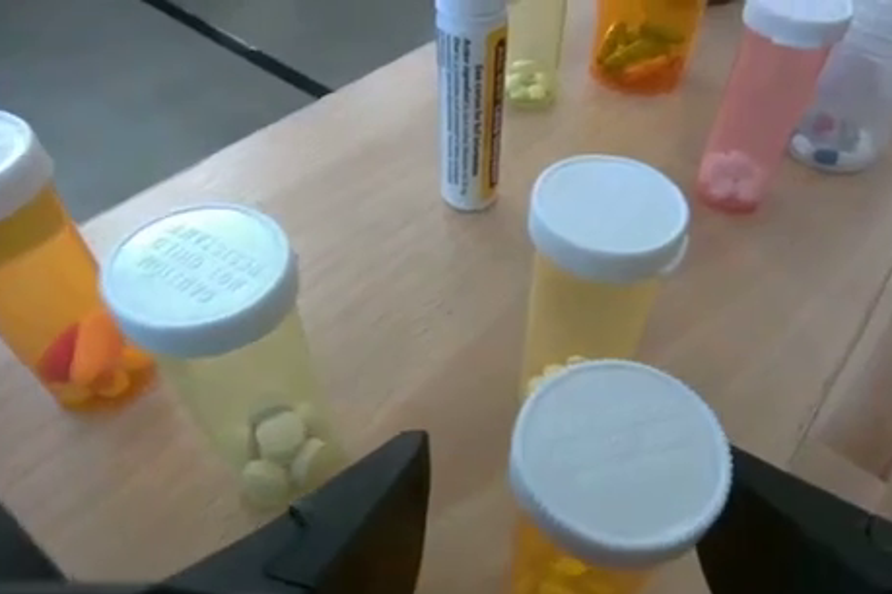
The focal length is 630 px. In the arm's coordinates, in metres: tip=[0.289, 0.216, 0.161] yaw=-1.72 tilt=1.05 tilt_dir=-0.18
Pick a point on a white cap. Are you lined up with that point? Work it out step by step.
White cap: at (615, 476)
Spot straight below the gripper: (569, 463)
Error right in the picture ≈ 0.001 m
Error up in the picture ≈ -0.019 m
Picture right, in the arm's axes = (cos(yaw), sin(yaw)) = (cos(-1.72), sin(-1.72)) = (-0.149, -0.989)
Picture up, in the arm's axes = (-sin(yaw), cos(yaw)) = (0.989, -0.149)
Move = error right × picture right + error up × picture up = 0.001 × (-0.149, -0.989) + (-0.019) × (0.989, -0.149) = (-0.019, 0.002) m
Goal = tip + move = (0.289, 0.216) + (-0.019, 0.002) = (0.270, 0.218) m
Distance to move = √((-0.019)² + 0.002²) = 0.019 m
Lined up (within 0.02 m)? 0.019 < 0.02, so yes
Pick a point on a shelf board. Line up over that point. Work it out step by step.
Shelf board: at (372, 292)
Spot straight below the gripper: (569, 463)
Error right in the picture ≈ -0.048 m
Error up in the picture ≈ 0.071 m
Picture right, in the arm's axes = (cos(yaw), sin(yaw)) = (cos(-1.72), sin(-1.72)) = (-0.149, -0.989)
Picture up, in the arm's axes = (-sin(yaw), cos(yaw)) = (0.989, -0.149)
Move = error right × picture right + error up × picture up = -0.048 × (-0.149, -0.989) + 0.071 × (0.989, -0.149) = (0.077, 0.037) m
Goal = tip + move = (0.289, 0.216) + (0.077, 0.037) = (0.366, 0.253) m
Distance to move = √(0.077² + 0.037²) = 0.085 m
Already lined up (within 0.02 m)? 0.085 ≥ 0.02, so no
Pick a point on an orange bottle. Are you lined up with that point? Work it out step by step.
Orange bottle: at (2, 253)
Spot straight below the gripper: (569, 463)
Error right in the picture ≈ -0.103 m
Error up in the picture ≈ 0.030 m
Picture right, in the arm's axes = (cos(yaw), sin(yaw)) = (cos(-1.72), sin(-1.72)) = (-0.149, -0.989)
Picture up, in the arm's axes = (-sin(yaw), cos(yaw)) = (0.989, -0.149)
Move = error right × picture right + error up × picture up = -0.103 × (-0.149, -0.989) + 0.030 × (0.989, -0.149) = (0.045, 0.097) m
Goal = tip + move = (0.289, 0.216) + (0.045, 0.097) = (0.334, 0.313) m
Distance to move = √(0.045² + 0.097²) = 0.107 m
Lined up (within 0.02 m)? 0.107 ≥ 0.02, so no
